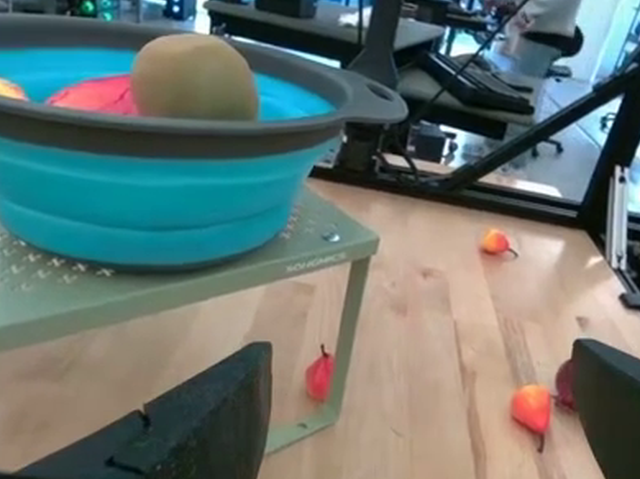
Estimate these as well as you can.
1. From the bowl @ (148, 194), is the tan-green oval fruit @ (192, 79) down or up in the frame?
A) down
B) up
B)
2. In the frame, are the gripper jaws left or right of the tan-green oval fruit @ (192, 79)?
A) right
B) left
A)
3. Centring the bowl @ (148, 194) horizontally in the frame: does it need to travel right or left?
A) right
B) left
A)
